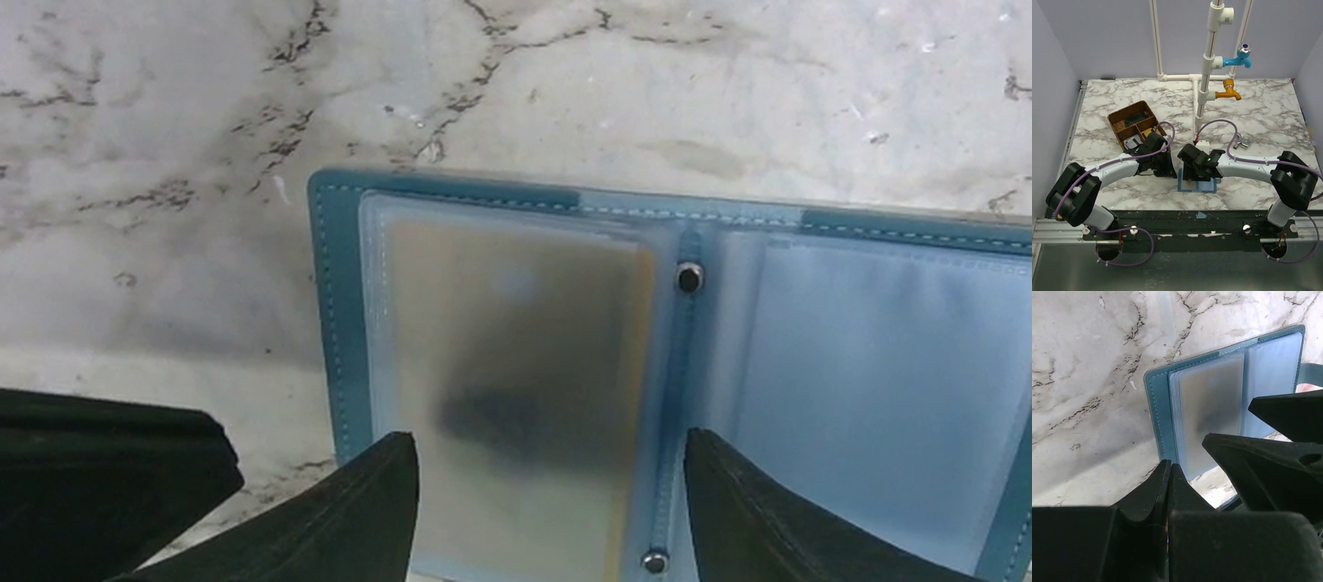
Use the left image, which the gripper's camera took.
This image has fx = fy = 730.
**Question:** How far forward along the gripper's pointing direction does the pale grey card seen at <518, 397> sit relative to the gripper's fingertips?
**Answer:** About 1.2 cm

